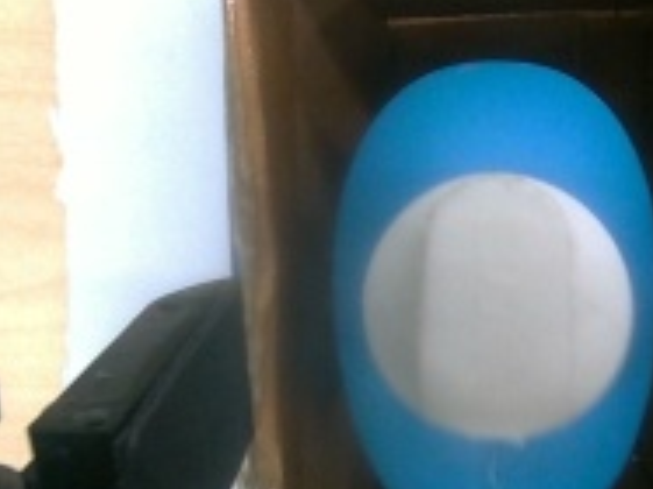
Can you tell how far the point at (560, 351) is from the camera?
106 millimeters
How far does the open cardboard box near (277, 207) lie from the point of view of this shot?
117 millimeters
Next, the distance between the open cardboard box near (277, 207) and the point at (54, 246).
249 millimeters
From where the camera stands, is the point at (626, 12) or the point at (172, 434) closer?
The point at (172, 434)
